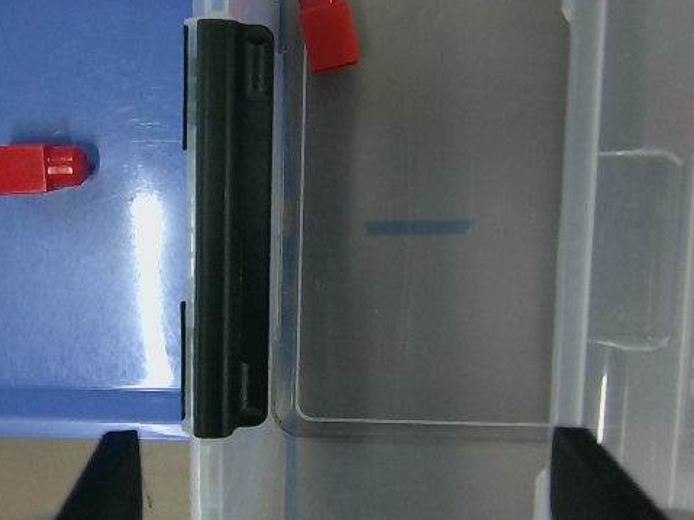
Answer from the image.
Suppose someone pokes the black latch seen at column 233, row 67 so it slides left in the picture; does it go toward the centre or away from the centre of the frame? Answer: Away from the centre
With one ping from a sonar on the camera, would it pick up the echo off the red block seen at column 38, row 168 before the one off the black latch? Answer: No
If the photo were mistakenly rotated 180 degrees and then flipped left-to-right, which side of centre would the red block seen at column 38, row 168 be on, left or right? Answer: Left
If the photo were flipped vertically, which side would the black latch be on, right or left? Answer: Left
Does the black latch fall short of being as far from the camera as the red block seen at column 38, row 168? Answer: Yes
